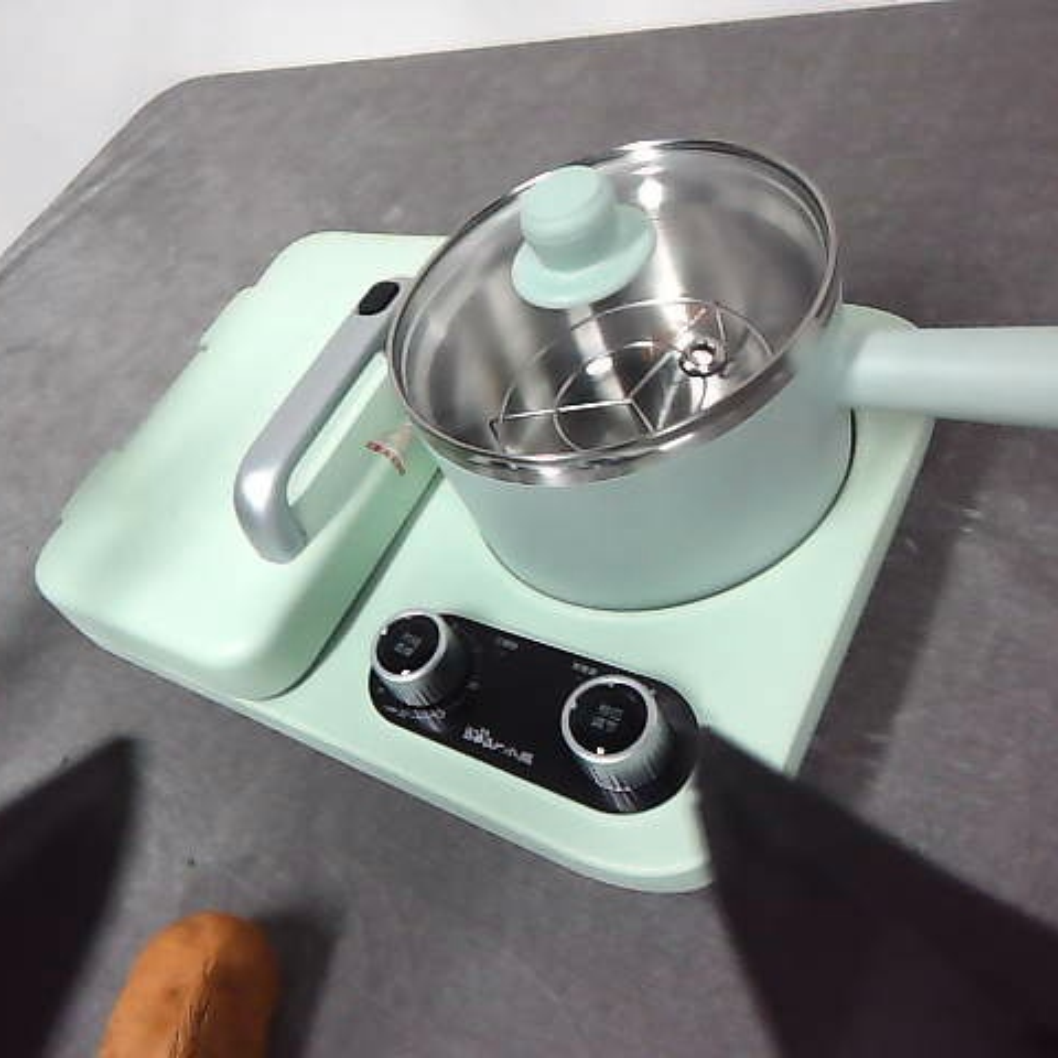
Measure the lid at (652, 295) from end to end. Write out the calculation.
Real size ~ 15.0 cm
Edge pixels: (404, 396), (831, 223)
Apparent size = sqrt((831 - 404)**2 + (396 - 223)**2) = 461 px
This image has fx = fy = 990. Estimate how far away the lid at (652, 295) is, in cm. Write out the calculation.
Distance from the camera = focal length * real size / apparent size = 990 * 15.0 / 461 = 32.2 cm
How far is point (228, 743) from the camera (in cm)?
47.9
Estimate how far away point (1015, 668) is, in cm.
35.6
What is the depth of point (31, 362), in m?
0.784
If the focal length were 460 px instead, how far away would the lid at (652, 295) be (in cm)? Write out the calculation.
Distance from the camera = focal length * real size / apparent size = 460 * 15.0 / 461 = 15.0 cm
